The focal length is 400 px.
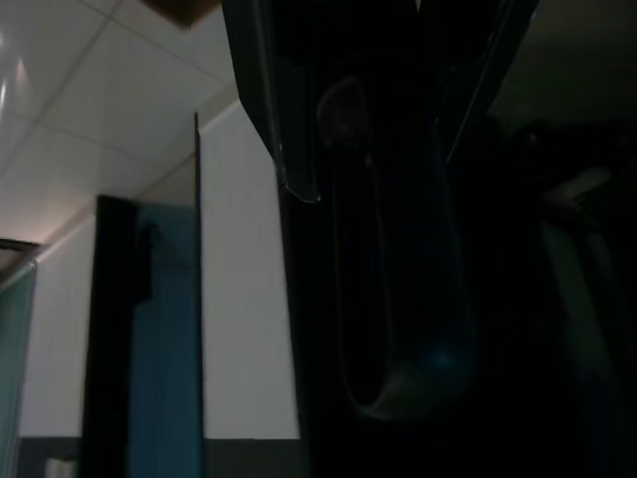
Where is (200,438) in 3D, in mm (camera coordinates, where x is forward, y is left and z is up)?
(806, 251, -399)

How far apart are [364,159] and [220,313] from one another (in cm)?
80.7

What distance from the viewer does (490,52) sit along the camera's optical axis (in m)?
0.062

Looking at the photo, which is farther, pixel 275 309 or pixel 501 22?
pixel 275 309

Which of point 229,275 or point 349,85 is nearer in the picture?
point 349,85

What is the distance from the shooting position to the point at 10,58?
0.816 metres

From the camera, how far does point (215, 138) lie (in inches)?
36.98

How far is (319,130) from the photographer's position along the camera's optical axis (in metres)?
0.069

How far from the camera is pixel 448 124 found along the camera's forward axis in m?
0.073

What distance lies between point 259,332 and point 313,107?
0.721 meters

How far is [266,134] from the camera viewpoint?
0.073 meters

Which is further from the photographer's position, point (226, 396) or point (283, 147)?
point (226, 396)

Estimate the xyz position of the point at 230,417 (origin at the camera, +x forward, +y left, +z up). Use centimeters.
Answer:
(76.2, 17.9, -33.5)

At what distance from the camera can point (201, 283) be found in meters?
0.878

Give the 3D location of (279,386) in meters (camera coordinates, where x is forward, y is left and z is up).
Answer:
(0.701, 0.076, -0.252)

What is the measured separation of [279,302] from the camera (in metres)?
0.735

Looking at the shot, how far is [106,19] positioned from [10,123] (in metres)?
0.433

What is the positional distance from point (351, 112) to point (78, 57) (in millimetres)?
1005

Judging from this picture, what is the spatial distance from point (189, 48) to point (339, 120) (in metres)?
0.928

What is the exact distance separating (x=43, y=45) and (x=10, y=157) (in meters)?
0.453

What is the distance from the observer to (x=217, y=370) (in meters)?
0.802
